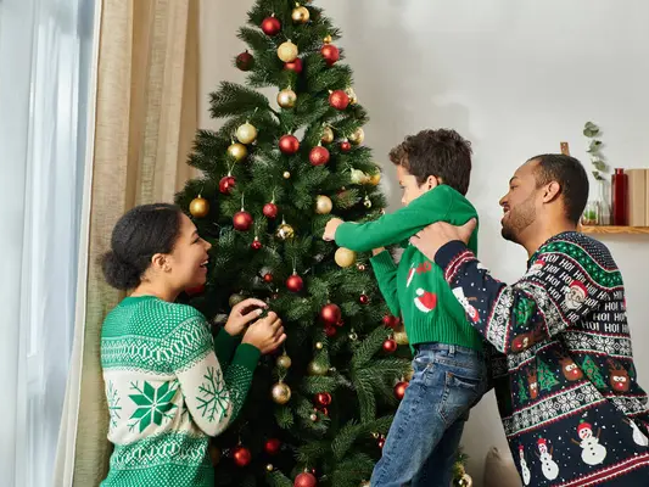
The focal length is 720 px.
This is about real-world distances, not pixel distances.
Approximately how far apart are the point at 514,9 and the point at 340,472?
2290 millimetres

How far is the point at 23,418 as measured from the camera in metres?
1.82

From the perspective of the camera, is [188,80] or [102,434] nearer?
[102,434]

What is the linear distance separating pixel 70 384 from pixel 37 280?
29 cm

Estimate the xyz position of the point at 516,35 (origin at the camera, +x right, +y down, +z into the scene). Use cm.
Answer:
(88, -95, 328)

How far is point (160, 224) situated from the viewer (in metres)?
1.82

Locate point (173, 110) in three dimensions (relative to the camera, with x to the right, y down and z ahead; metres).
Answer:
(-0.54, -0.48, 2.58)

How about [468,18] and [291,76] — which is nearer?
[291,76]

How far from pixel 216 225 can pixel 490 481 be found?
66.3 inches

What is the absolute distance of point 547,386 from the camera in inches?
62.2

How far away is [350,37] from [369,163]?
1323 mm

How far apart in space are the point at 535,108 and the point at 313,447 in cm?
201

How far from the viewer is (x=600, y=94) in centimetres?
327

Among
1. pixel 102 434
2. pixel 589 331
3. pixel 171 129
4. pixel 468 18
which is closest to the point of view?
pixel 589 331

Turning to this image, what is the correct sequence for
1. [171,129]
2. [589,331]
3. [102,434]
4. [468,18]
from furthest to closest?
[468,18]
[171,129]
[102,434]
[589,331]

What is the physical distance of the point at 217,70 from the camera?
330 cm

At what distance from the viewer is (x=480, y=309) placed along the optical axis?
4.86ft

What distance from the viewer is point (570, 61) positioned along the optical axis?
3279 mm

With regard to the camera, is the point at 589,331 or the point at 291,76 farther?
the point at 291,76

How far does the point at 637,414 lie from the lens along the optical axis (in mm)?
1529

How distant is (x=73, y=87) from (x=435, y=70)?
178 centimetres

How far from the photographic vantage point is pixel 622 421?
1.49 metres

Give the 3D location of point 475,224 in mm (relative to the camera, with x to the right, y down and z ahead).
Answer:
(378, -47, 1786)
